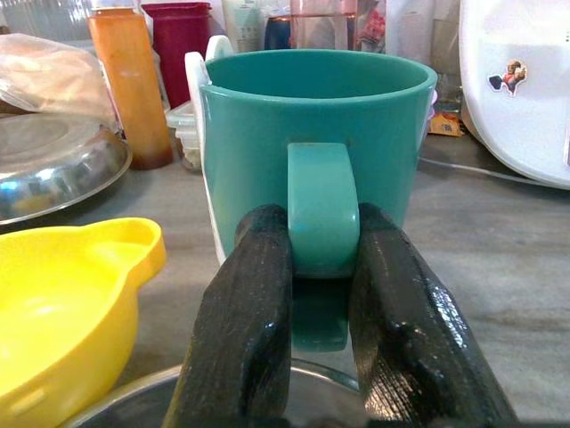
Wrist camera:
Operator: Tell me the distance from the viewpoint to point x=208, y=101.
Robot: 105 mm
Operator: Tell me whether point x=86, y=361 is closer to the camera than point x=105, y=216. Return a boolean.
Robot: True
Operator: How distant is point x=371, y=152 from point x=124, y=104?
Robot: 345 mm
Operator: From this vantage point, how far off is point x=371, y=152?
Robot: 99 mm
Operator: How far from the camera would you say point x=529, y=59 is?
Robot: 305 mm
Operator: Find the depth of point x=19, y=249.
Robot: 187 mm
